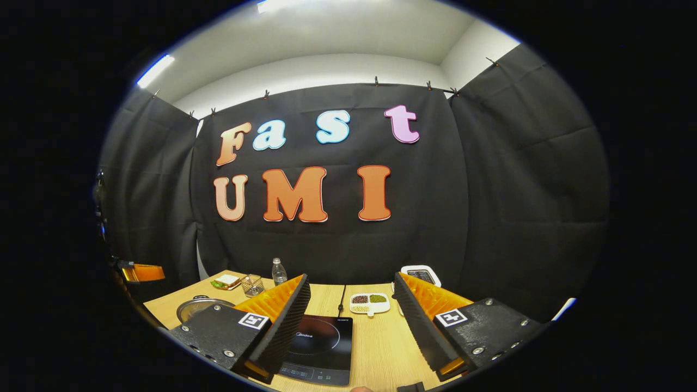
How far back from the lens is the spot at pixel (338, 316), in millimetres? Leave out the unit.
474
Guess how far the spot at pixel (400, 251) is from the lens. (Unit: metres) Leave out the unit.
0.830
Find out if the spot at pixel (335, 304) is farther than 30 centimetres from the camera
yes
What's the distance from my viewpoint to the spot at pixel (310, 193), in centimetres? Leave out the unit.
84.7
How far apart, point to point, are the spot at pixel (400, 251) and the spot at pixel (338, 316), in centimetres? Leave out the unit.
48.8
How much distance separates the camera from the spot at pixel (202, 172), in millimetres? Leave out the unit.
843
